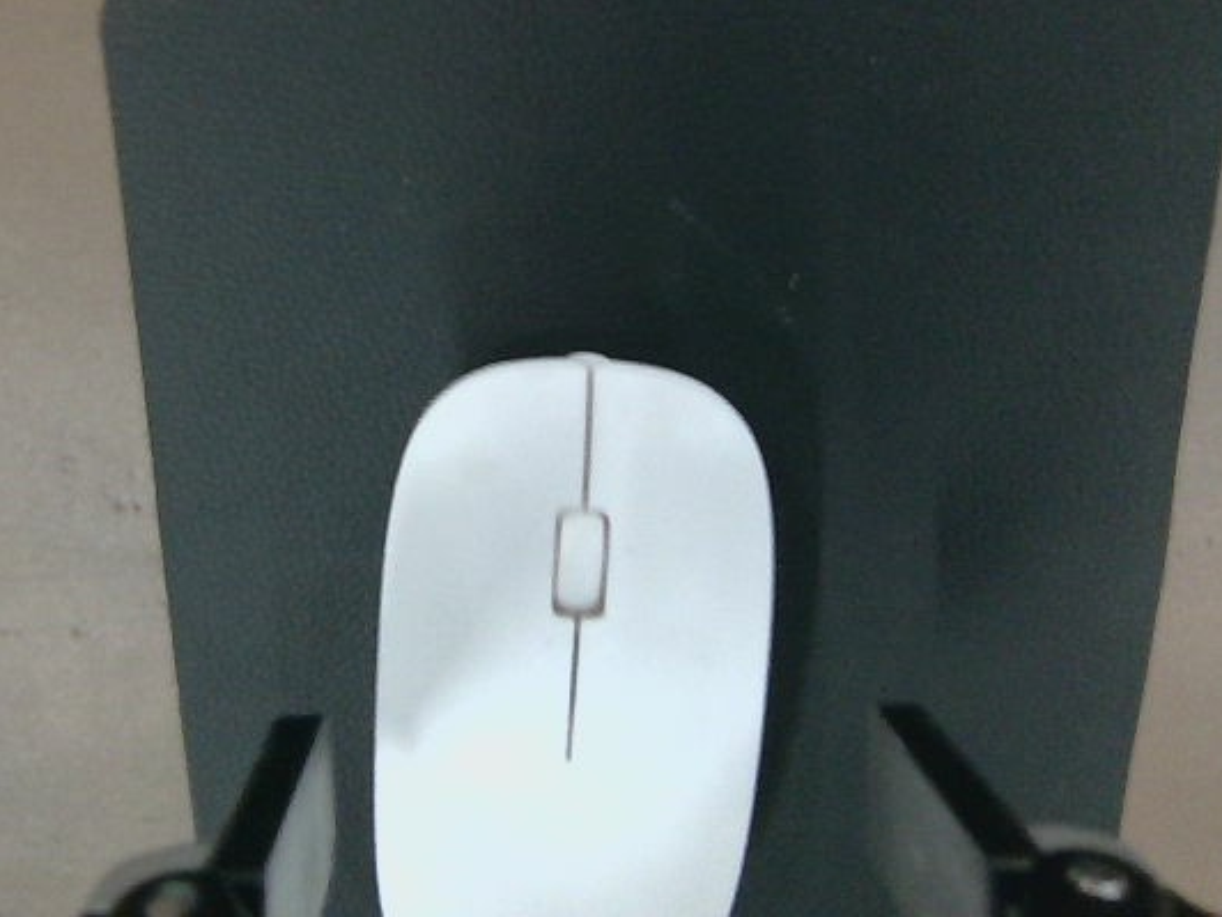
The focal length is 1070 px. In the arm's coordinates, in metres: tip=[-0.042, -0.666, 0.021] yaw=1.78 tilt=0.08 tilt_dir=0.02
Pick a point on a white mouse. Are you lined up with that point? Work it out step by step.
White mouse: at (575, 642)
Where the gripper would land: (592, 746)
Offset right in the picture ≈ -0.003 m
Offset up in the picture ≈ 0.017 m
Picture right, in the arm's axes = (cos(yaw), sin(yaw)) = (cos(1.78), sin(1.78)) = (-0.208, 0.978)
Picture up, in the arm's axes = (-sin(yaw), cos(yaw)) = (-0.978, -0.208)
Move = offset right × picture right + offset up × picture up = -0.003 × (-0.208, 0.978) + 0.017 × (-0.978, -0.208) = (-0.016, -0.006) m
Goal = tip + move = (-0.042, -0.666) + (-0.016, -0.006) = (-0.058, -0.672) m
Length of the move = √((-0.016)² + (-0.006)²) = 0.017 m
Lined up (within 0.02 m)? 0.017 < 0.02, so yes
